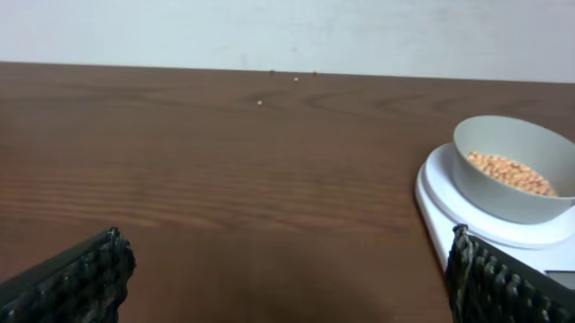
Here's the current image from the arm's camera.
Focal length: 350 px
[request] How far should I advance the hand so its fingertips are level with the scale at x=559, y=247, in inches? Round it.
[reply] 6 in
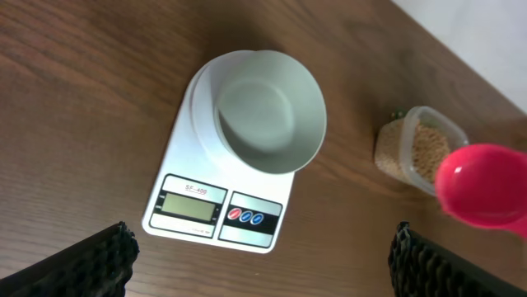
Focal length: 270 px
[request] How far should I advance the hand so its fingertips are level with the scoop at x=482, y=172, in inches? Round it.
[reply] 5 in
